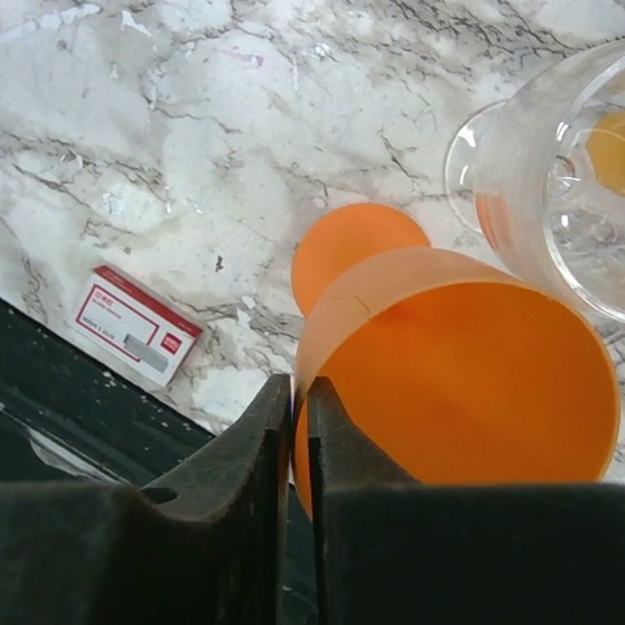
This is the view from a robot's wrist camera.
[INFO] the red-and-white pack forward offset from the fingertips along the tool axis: 117 millimeters.
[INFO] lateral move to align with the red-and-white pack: Left 103 millimeters.
